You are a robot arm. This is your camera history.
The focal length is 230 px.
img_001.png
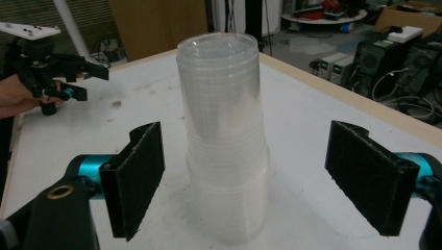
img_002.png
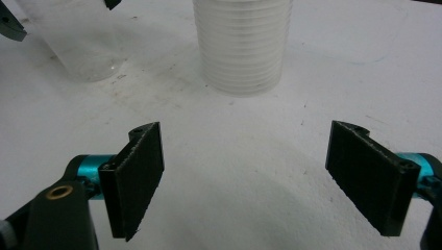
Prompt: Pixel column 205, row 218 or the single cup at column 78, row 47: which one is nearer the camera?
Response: Pixel column 205, row 218

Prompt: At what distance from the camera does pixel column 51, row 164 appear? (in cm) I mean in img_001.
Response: About 33.1 centimetres

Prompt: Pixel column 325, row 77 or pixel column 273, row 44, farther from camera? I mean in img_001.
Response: Pixel column 273, row 44

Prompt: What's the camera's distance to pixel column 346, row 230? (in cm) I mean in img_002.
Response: About 11.1 centimetres

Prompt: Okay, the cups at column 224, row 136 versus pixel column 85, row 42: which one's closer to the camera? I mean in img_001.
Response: The cups at column 224, row 136

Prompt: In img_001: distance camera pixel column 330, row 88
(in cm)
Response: About 46.5 centimetres

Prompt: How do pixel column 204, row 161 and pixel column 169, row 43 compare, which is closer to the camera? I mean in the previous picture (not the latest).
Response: Pixel column 204, row 161

